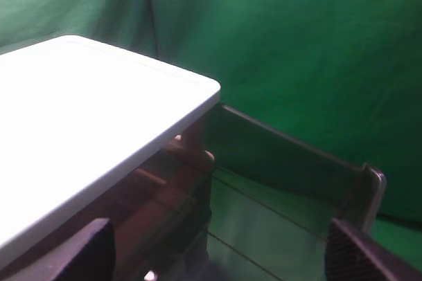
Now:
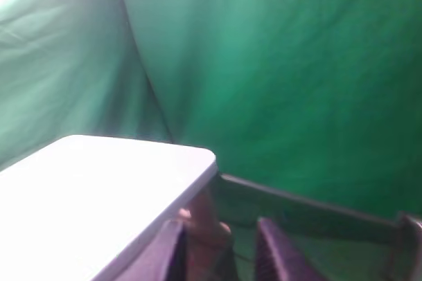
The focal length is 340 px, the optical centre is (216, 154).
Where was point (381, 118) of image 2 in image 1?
[358, 85]
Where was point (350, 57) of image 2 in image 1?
[349, 23]
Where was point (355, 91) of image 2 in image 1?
[344, 55]
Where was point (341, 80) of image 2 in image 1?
[335, 43]
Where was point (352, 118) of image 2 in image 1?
[334, 79]
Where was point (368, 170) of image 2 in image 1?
[333, 129]
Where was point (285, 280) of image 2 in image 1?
on the gripper
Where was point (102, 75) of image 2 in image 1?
out of view
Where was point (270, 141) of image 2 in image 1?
[256, 85]
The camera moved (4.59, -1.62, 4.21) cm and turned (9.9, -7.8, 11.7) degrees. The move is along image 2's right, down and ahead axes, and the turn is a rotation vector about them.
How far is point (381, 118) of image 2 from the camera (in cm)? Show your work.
Match in image 1: (358, 85)
Lens distortion: small
With the camera's turn undone = (358, 85) rotated by (-9.9, 7.8, -11.7) degrees = (399, 109)
Disparity in x = 399 - 381 = 18 px
Pixels from centre = 399 - 216 = 183 px
Depth = (focal length · move right - pixels from centre · move ahead) / disparity = (340 · 4.59 - 183 · 4.21) / 18 = (1560.6 - 770.43) / 18 = 790.17 / 18 = 43.9 cm
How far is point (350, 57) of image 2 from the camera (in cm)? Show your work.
Match in image 1: (349, 23)
Lens distortion: small
With the camera's turn undone = (349, 23) rotated by (-9.9, 7.8, -11.7) degrees = (372, 53)
Disparity in x = 372 - 350 = 22 px
Pixels from centre = 372 - 216 = 156 px
Depth = (focal length · move right - pixels from centre · move ahead) / disparity = (340 · 4.59 - 156 · 4.21) / 22 = (1560.6 - 656.76) / 22 = 903.84 / 22 = 41.1 cm
